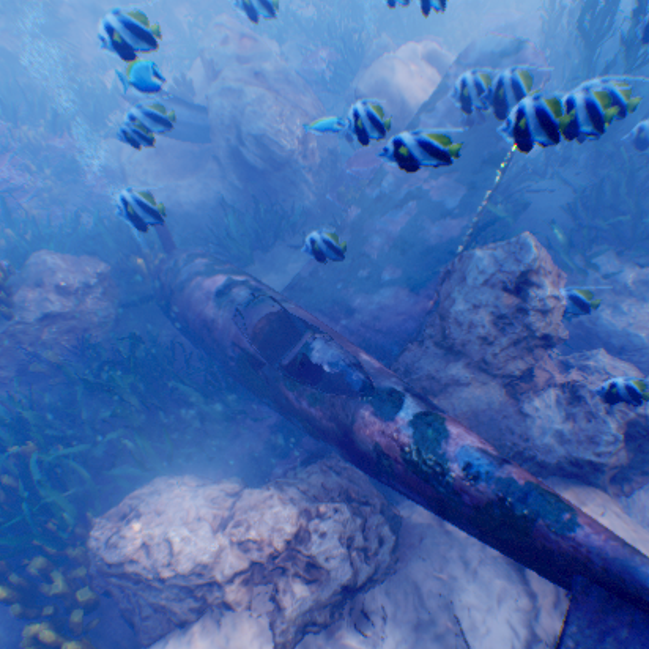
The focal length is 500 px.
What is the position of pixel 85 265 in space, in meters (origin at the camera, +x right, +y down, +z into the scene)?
(-4.18, -0.98, 9.21)

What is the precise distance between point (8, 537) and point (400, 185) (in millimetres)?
7545

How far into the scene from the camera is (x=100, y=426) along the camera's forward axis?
7.67 m

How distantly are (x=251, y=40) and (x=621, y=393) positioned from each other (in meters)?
12.1

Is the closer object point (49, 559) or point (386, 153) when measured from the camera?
point (386, 153)

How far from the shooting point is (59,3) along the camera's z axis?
16.4 meters

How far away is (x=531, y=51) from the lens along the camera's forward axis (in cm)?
852

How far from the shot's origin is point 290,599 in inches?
182

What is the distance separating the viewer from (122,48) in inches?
228

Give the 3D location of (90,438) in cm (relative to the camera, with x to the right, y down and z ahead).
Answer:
(-330, 165, 715)

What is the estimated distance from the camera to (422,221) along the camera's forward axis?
320 inches

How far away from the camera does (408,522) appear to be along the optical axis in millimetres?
5593

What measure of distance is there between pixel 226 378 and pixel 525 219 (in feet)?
20.8

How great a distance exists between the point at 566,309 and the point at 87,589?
253 inches

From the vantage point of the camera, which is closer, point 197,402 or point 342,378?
point 342,378

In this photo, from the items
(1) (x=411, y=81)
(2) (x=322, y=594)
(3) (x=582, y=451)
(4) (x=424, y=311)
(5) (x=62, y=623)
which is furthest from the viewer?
(1) (x=411, y=81)

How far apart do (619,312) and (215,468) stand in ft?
21.3

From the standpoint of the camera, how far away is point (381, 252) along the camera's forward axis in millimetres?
8249

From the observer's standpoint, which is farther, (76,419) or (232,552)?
(76,419)

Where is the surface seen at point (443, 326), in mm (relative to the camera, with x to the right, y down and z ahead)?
(1431, 54, 5996)

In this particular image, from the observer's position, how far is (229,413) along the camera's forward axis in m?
7.13

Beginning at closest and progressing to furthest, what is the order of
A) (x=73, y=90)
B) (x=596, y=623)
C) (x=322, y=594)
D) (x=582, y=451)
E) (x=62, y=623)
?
1. (x=596, y=623)
2. (x=322, y=594)
3. (x=582, y=451)
4. (x=62, y=623)
5. (x=73, y=90)

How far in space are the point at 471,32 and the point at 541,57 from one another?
888 cm
